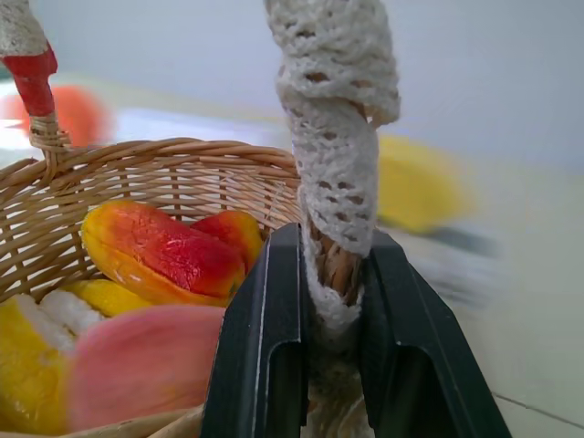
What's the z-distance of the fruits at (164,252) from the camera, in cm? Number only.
19.1
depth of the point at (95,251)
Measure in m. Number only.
0.201
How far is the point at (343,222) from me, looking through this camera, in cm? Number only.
6.0
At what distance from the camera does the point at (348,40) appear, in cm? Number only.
5.5
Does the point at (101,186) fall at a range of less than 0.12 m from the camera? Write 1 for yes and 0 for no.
0
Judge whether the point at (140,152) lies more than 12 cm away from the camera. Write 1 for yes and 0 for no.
1
